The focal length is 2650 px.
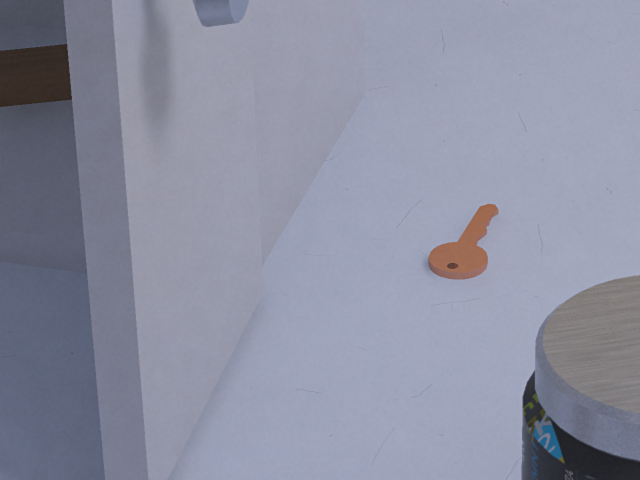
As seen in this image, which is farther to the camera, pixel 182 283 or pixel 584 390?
pixel 182 283

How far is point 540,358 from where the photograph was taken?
69.6 cm

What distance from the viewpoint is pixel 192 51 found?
0.80m

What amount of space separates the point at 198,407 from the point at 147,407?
0.06 m

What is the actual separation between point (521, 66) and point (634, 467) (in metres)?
0.40

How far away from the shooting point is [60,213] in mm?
945

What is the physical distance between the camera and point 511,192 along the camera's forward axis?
0.97 meters

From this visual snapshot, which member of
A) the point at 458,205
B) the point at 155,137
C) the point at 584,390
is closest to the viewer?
the point at 584,390

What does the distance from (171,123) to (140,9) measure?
5.2cm

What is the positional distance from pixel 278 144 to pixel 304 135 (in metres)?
0.03

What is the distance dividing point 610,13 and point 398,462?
1.075ft

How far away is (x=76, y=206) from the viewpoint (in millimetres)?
949

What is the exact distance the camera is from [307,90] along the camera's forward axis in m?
0.96

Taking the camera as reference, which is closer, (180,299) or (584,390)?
(584,390)

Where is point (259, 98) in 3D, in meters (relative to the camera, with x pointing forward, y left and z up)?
(0.907, 0.021, 0.048)

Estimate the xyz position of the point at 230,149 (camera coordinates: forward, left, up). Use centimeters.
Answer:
(85.4, 2.9, 2.9)

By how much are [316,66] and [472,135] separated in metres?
0.08

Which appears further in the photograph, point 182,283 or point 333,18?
point 333,18

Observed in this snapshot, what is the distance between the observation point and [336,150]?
1006mm

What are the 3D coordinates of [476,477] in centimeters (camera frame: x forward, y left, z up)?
(82.5, -4.9, -7.4)

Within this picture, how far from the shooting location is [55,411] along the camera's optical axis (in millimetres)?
862

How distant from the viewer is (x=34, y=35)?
3.501 feet

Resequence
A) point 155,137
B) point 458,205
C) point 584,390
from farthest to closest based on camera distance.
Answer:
point 458,205 → point 155,137 → point 584,390
